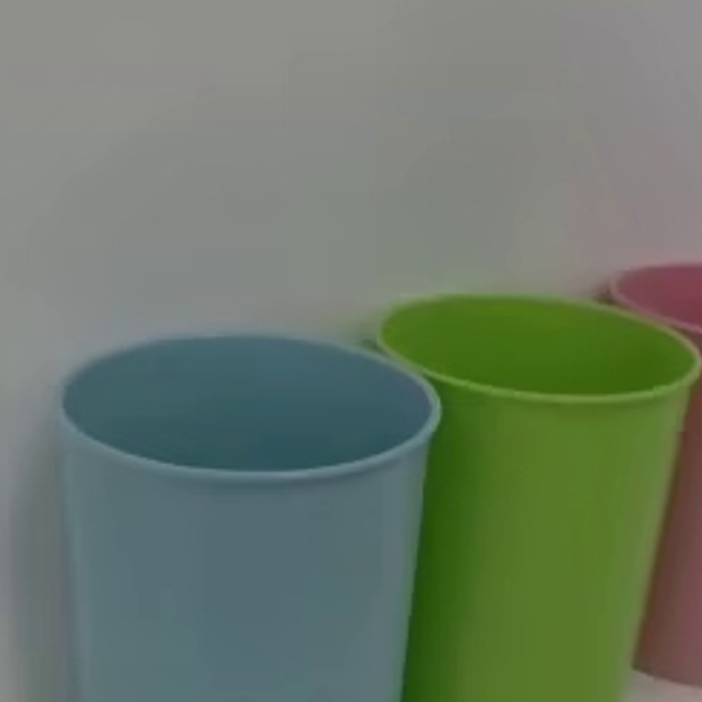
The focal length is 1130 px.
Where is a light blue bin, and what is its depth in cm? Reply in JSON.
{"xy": [243, 562], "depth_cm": 43.3}
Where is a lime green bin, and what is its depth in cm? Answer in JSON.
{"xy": [548, 473], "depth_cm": 52.1}
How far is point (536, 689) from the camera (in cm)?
57.3
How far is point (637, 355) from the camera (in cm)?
61.3
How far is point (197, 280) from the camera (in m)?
0.55
